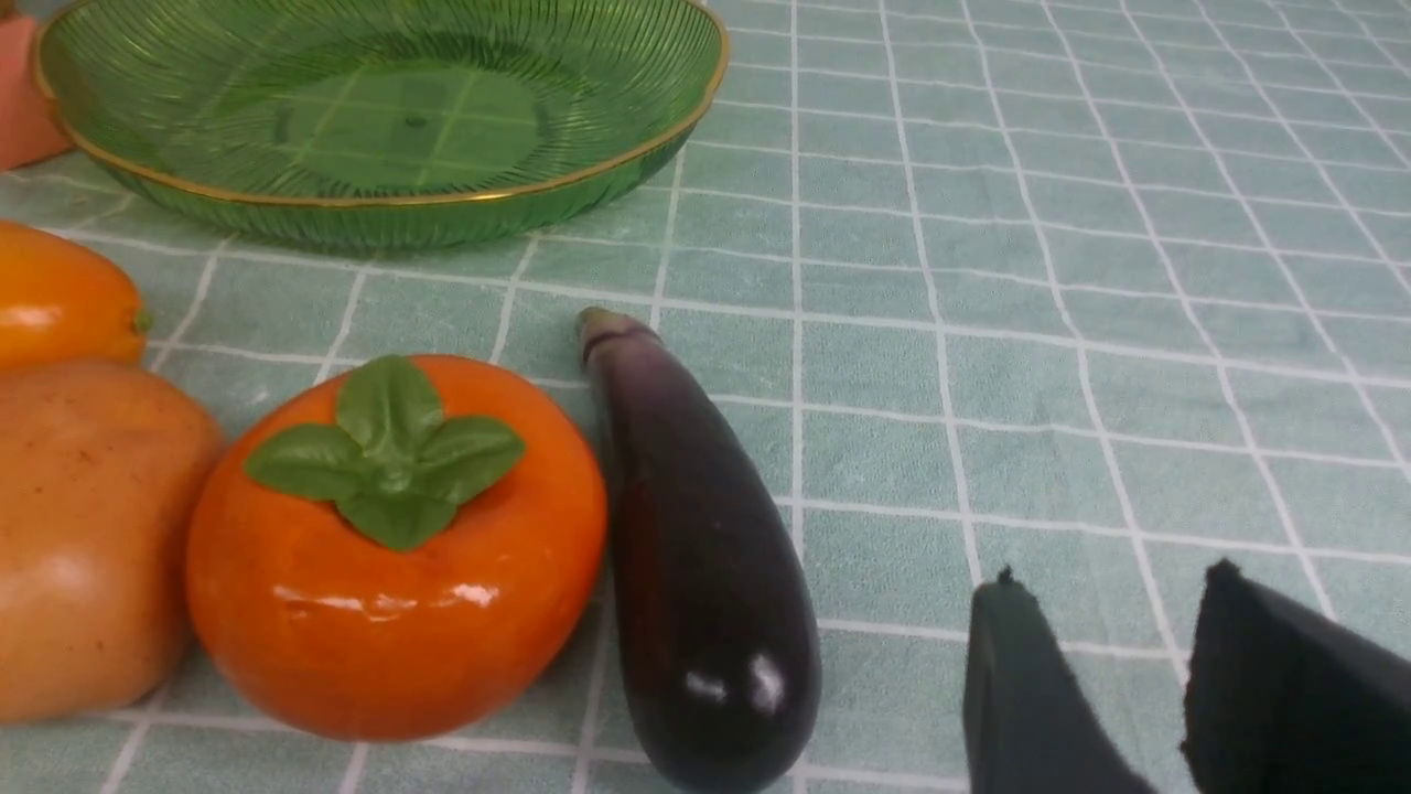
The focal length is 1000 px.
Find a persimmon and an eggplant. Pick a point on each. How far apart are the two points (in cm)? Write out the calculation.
Persimmon: at (399, 538), depth: about 18.0 cm
Eggplant: at (718, 626), depth: about 18.3 cm
Offset in the image plane: about 6.0 cm
Depth offset = 18.3 - 18.0 = 0.3 cm
Distance = sqrt(offset in the image plane^2 + depth offset^2) = sqrt(6.0^2 + 0.3^2) = 6.0 cm
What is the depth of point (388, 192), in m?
0.36
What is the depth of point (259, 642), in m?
0.17
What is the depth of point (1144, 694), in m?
0.24
